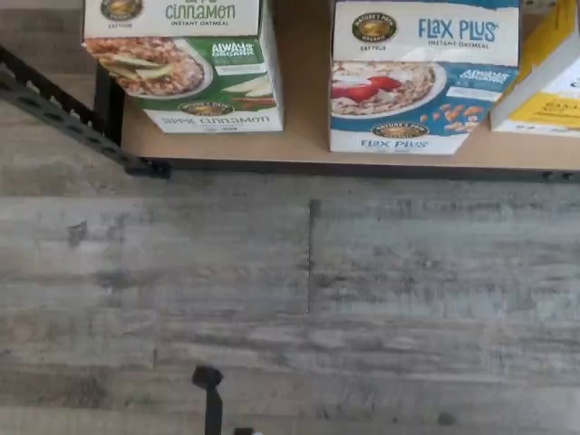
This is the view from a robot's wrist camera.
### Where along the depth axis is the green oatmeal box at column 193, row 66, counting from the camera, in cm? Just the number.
40.8

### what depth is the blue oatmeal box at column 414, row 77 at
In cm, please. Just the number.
38.6

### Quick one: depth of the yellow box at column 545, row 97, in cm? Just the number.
44.7

